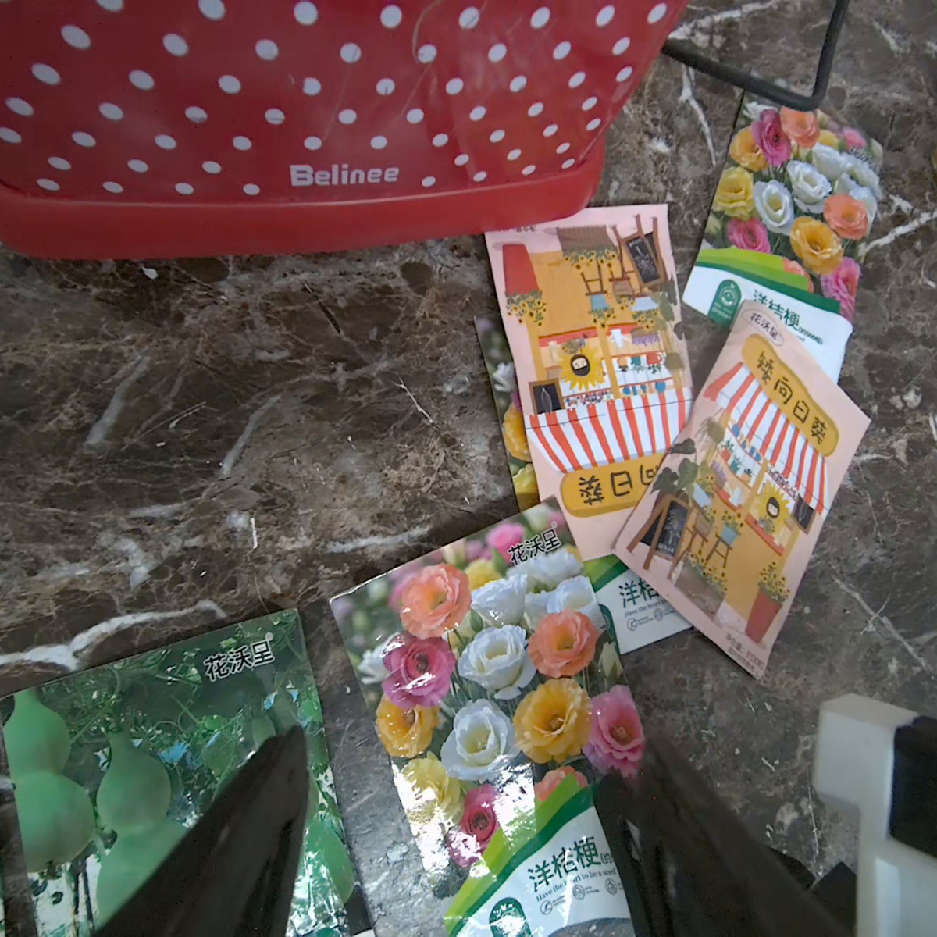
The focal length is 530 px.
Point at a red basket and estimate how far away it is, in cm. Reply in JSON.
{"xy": [162, 128], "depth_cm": 17.0}
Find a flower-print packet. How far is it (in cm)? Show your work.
Position in the image: (479, 632)
Edge pixels: (394, 779), (630, 694)
Span in the image = √((630 - 394)² + (779 - 694)²) = 251 px
Real span ≈ 11.5 cm
Distance from the camera = focal length · real span / span in the image = 530 · 11.5 / 251 = 24.3 cm
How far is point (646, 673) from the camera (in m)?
0.27
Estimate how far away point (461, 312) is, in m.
0.27
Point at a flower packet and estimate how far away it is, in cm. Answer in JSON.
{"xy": [718, 538], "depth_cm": 28.5}
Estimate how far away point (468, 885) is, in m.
0.23
